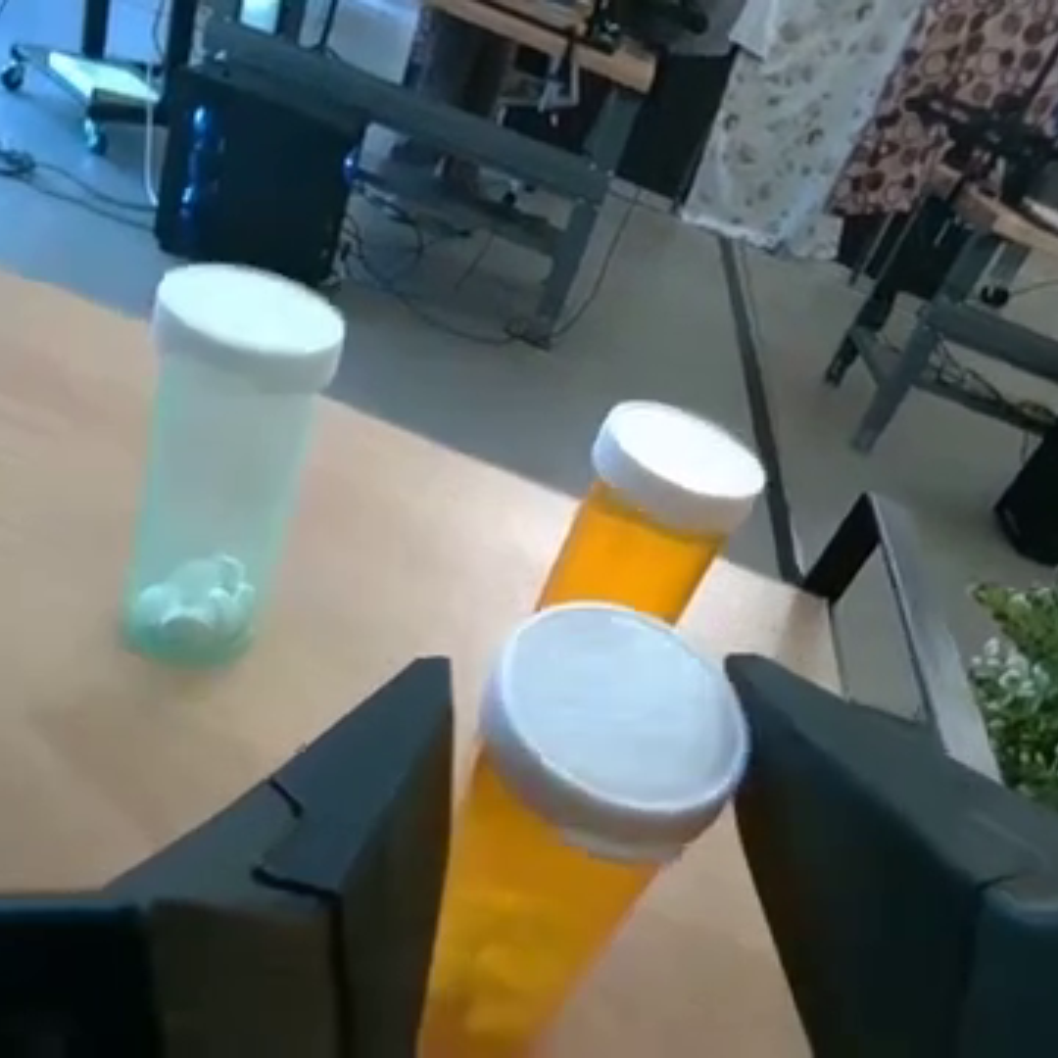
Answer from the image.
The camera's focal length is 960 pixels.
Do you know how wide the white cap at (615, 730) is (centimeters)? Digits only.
2.7
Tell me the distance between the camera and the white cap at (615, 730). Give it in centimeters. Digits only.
9.2
